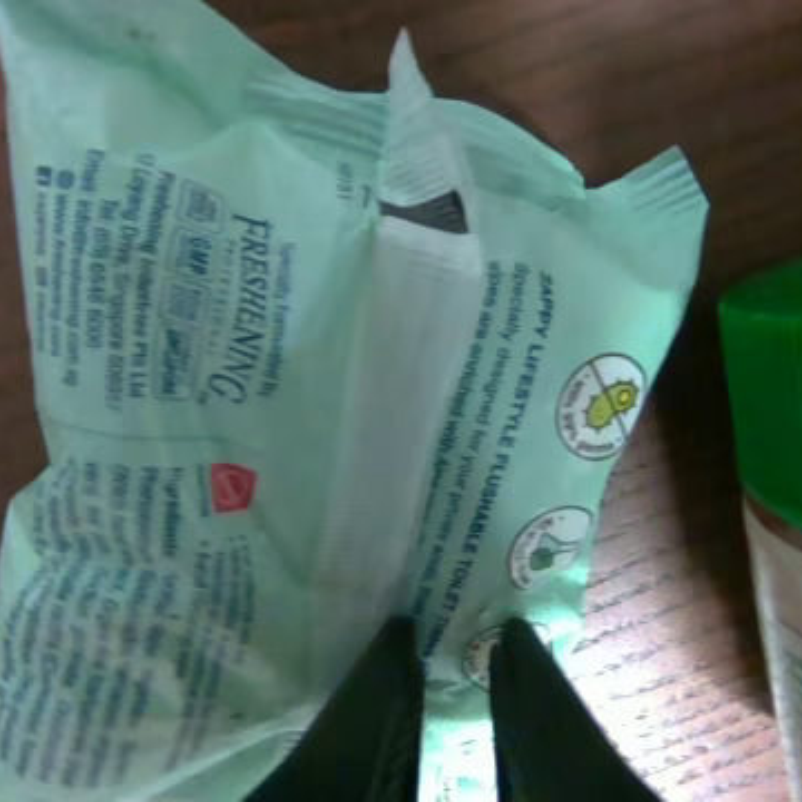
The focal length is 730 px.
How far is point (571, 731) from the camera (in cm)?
6.2
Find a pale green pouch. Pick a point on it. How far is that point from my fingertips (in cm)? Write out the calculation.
Where the fingertips would meet: at (442, 658), depth ≈ 9.5 cm
Pale green pouch: at (357, 319), depth ≈ 8.7 cm
Forward = object depth − fingertip depth = 8.7 − 9.5 = -0.8 cm
Right of the fingertips ≈ -1.0 cm
Down from the fingertips ≈ -4.4 cm
Straight-line distance = √(forward² + right² + down²) = √((-0.8)² + (-1.0)² + (-4.4)²) = 4.6 cm
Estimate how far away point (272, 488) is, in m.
0.091
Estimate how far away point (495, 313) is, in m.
0.087
